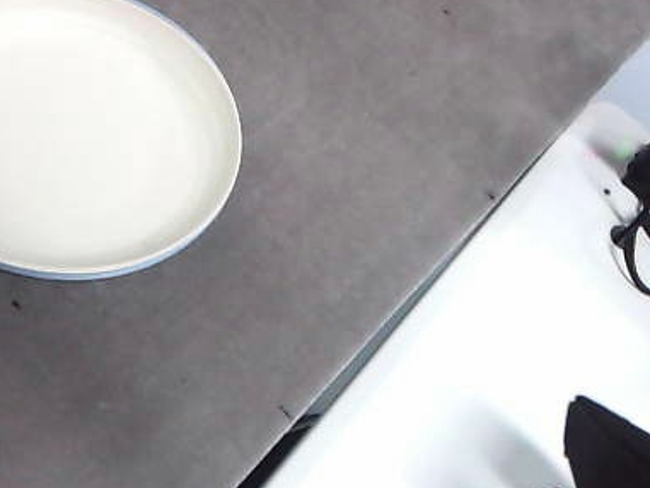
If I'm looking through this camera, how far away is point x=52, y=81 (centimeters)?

46.3 centimeters

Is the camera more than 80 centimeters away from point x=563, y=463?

Nope

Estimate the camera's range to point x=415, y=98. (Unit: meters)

0.558 meters

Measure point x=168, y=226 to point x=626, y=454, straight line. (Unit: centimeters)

37.0 centimeters

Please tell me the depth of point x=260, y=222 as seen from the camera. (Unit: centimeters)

47.7 centimeters

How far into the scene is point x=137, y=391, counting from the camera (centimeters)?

41.1 centimeters

